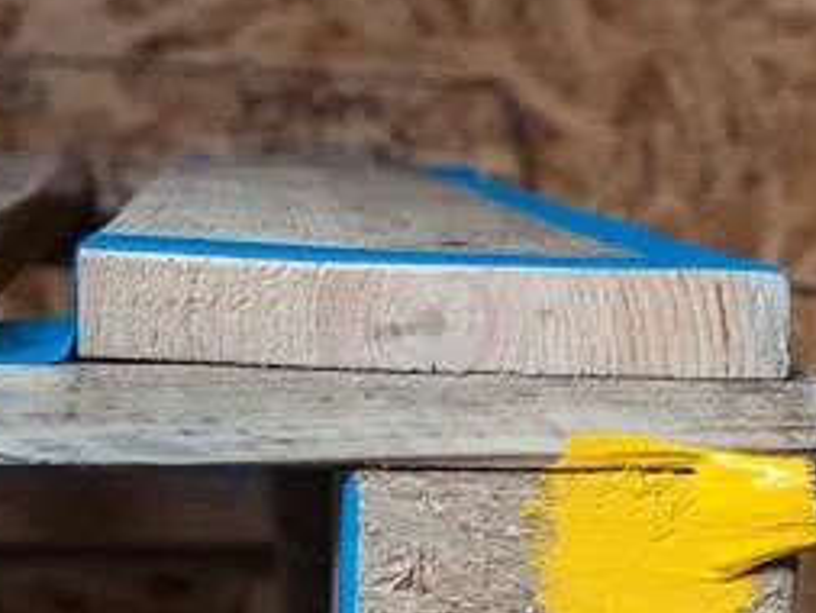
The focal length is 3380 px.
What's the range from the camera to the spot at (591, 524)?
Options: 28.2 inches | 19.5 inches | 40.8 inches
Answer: 28.2 inches
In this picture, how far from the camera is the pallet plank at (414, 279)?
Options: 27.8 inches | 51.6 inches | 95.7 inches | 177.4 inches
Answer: 27.8 inches
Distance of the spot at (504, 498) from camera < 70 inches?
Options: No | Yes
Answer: Yes
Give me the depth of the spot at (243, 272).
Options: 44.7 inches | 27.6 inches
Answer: 27.6 inches
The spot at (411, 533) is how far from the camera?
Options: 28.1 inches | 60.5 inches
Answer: 28.1 inches
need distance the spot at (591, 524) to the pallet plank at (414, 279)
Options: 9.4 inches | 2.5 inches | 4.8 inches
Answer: 2.5 inches
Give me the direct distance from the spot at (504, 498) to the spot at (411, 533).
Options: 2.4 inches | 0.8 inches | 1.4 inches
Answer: 0.8 inches
